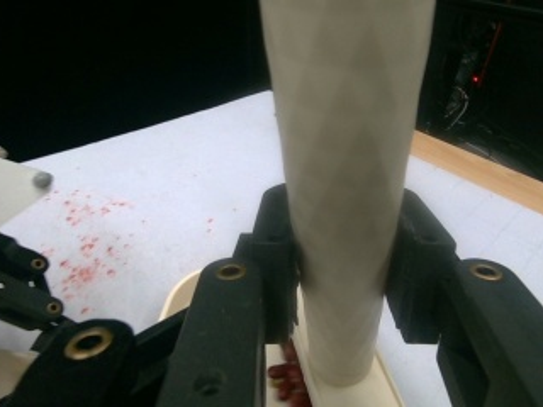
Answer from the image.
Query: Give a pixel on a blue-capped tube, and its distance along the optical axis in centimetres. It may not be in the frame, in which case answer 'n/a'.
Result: n/a
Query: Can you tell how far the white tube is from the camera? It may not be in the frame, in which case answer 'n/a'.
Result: 6.5cm
